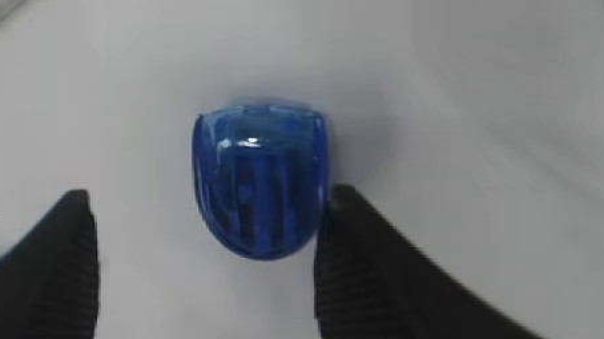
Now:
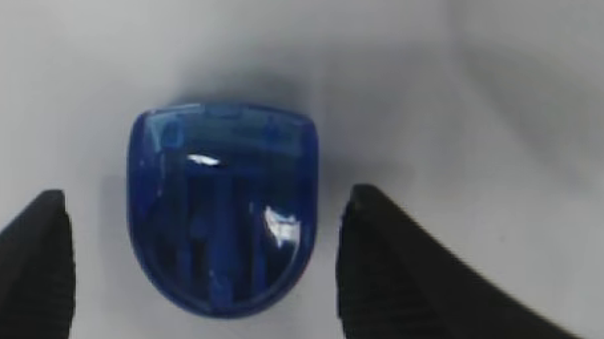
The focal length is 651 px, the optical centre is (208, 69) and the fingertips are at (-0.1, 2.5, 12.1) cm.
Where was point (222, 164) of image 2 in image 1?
[261, 146]
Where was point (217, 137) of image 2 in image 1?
[254, 129]
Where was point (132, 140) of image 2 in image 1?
[194, 133]
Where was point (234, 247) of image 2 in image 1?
[270, 206]
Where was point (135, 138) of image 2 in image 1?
[196, 132]
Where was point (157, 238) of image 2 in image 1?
[215, 203]
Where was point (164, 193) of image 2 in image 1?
[219, 170]
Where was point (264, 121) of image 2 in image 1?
[286, 116]
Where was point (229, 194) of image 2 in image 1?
[265, 168]
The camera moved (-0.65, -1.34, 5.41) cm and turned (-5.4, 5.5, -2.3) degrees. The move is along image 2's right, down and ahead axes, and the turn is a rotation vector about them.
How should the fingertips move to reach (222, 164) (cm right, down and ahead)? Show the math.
In image 1: (261, 146)
Lens distortion: small
Corrected for the turn = (261, 146) rotated by (5.4, -5.5, 2.3) degrees = (196, 85)
Disparity in y = 85 − 164 = -79 px
Pixels from centre = 85 − 69 = 16 px
Depth = (focal length × move down − pixels from centre × move ahead) / disparity = (651 × (-1.34) − 16 × 5.41) / (-79) = (-872.34 − 86.56) / (-79) = -958.9 / (-79) = 12.1 cm
Right of the camera = (x − centre x) × depth / focal length = (222 − 208) × 12.1 / 651 = 0.3 cm
Down from the camera = (y − centre y) × depth / focal length = (164 − 69) × 12.1 / 651 = 1.8 cm
Offset = (right, down, depth) − fingertips = (0.3, 1.8, 12.1) − (-0.1, 2.5, 12.1) = (0.4, -0.7, 0.0) cm
Between the fingers? yes
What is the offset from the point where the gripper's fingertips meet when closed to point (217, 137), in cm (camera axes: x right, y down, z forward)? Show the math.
In image 1: (254, 129)
Lens distortion: small
Corrected for the turn = (254, 129) rotated by (5.4, -5.5, 2.3) degrees = (190, 68)
Disparity in y = 68 − 137 = -69 px
Pixels from centre = 68 − 69 = -1 px
Depth = (focal length × move down − pixels from centre × move ahead) / disparity = (651 × (-1.34) − (-1) × 5.41) / (-69) = (-872.34 − (-5.41)) / (-69) = -866.93 / (-69) = 12.6 cm
Right of the camera = (x − centre x) × depth / focal length = (217 − 208) × 12.6 / 651 = 0.2 cm
Down from the camera = (y − centre y) × depth / focal length = (137 − 69) × 12.6 / 651 = 1.3 cm
Offset = (right, down, depth) − fingertips = (0.2, 1.3, 12.6) − (-0.1, 2.5, 12.1) = (0.3, -1.2, 0.5) cm
Between the fingers? maybe
